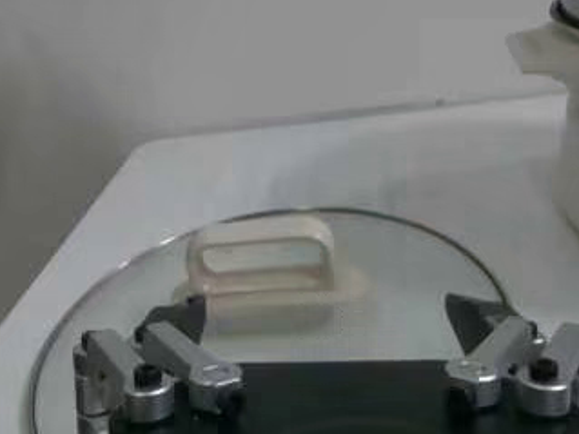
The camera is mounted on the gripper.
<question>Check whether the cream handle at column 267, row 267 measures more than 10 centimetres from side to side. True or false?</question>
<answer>False.</answer>
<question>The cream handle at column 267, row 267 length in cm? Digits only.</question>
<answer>8.4</answer>
